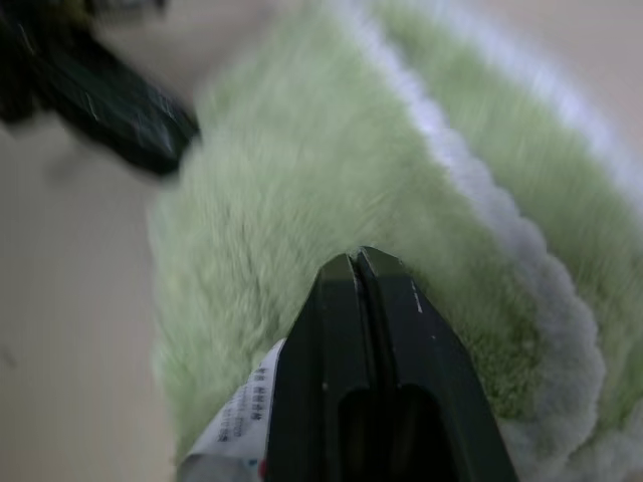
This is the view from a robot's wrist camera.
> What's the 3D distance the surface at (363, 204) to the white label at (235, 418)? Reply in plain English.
It's about 5.9 centimetres.
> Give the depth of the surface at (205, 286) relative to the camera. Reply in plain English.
The depth is 10.4 centimetres.
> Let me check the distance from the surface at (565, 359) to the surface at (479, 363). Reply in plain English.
Best guess: 1.5 centimetres.
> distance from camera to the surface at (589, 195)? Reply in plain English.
8.4 centimetres.
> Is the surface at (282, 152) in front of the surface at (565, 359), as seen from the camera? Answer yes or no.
No.
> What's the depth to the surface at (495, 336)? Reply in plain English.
It's 7.7 centimetres away.
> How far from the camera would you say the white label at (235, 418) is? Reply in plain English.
7.2 centimetres.
